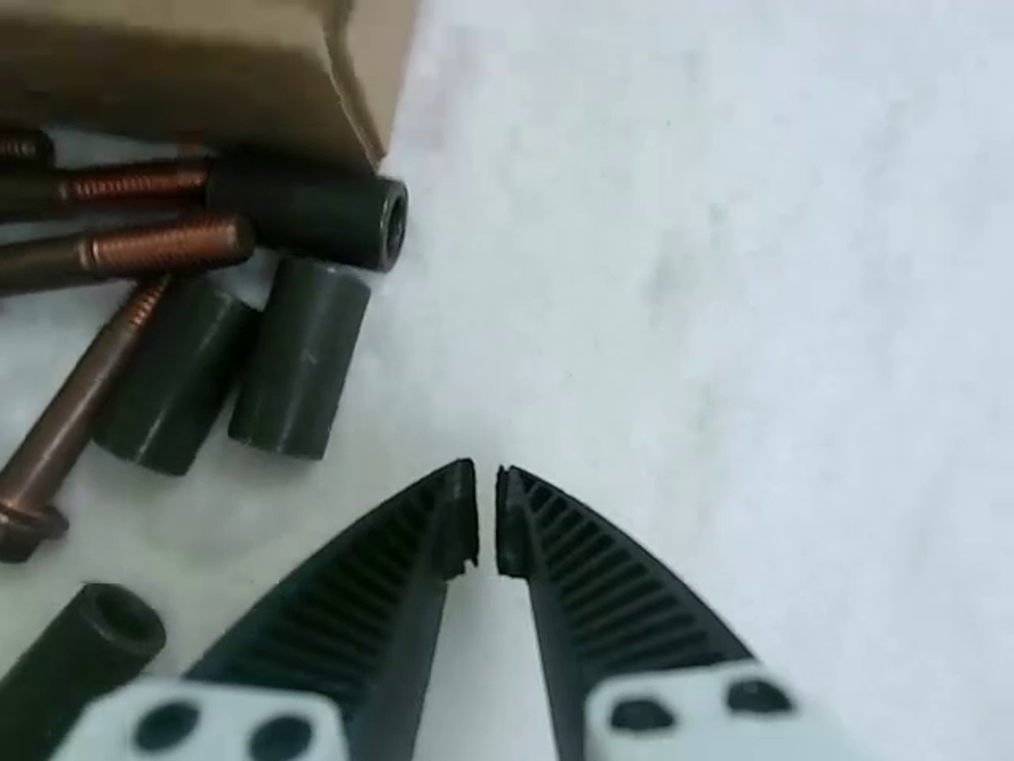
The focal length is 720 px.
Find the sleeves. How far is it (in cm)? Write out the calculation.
Location: (301, 357)
Opposite edges: (272, 451), (328, 266)
Apparent span = √((328 − 272)² + (451 − 266)²) = 193 px
Actual span ≈ 3.5 cm
Depth = focal length × actual span / apparent span = 720 × 3.5 / 193 = 13.1 cm
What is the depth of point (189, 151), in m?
0.154
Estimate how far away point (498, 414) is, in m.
0.145
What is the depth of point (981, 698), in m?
0.133
